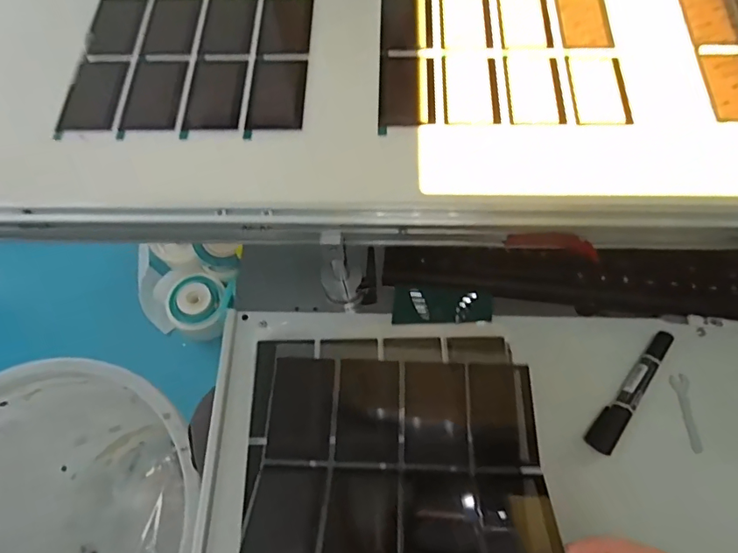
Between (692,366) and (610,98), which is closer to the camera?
(610,98)

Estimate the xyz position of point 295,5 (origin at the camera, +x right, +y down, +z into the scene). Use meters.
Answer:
(-0.075, -0.275, 0.499)

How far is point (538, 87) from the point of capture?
446 millimetres

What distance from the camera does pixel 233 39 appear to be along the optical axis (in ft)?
1.59

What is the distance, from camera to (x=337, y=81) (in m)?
0.46

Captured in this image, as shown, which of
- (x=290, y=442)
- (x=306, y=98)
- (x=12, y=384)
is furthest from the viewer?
(x=12, y=384)

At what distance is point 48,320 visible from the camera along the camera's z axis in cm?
214.0

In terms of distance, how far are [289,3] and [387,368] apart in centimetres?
38.0

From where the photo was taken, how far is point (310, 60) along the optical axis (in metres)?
0.47

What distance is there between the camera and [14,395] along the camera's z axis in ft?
2.46

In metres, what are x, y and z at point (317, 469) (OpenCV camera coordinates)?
(-0.041, 0.154, 0.393)

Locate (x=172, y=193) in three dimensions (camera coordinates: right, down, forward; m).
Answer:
(-0.172, -0.073, 0.431)

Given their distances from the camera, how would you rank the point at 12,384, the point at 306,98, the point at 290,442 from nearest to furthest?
the point at 290,442
the point at 306,98
the point at 12,384

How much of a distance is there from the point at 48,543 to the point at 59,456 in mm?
159

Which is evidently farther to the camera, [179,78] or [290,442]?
[179,78]

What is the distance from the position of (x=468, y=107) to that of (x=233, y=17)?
0.26 metres

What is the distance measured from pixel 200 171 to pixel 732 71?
0.49m

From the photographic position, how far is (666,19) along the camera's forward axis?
0.48m

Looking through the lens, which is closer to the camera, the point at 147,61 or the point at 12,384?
the point at 147,61

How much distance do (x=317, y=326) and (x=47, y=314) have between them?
2094mm

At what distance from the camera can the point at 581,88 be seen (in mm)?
442

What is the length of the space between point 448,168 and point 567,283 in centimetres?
20.8

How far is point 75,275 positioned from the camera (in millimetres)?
2145
